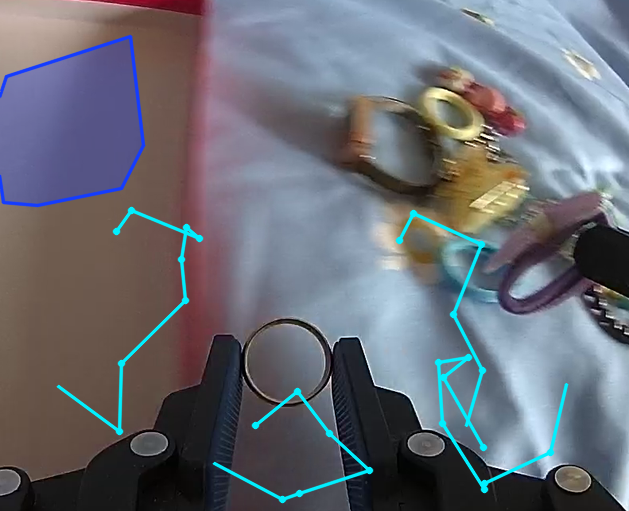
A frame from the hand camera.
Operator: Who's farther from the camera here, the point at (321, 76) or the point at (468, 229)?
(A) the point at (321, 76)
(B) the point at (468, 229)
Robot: (A) the point at (321, 76)
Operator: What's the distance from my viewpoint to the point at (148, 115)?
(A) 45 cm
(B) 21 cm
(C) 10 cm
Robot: (B) 21 cm
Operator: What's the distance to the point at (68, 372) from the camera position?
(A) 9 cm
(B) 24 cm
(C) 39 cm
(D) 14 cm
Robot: (D) 14 cm
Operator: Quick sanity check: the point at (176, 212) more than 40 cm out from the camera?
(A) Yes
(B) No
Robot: (B) No
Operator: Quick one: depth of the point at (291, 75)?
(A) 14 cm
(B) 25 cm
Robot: (B) 25 cm
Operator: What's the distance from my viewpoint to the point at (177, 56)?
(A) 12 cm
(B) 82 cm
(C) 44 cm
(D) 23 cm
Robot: (D) 23 cm
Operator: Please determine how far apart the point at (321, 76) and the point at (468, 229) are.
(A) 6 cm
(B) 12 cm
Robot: (B) 12 cm
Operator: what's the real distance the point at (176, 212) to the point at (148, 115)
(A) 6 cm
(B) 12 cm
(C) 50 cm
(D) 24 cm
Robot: (A) 6 cm
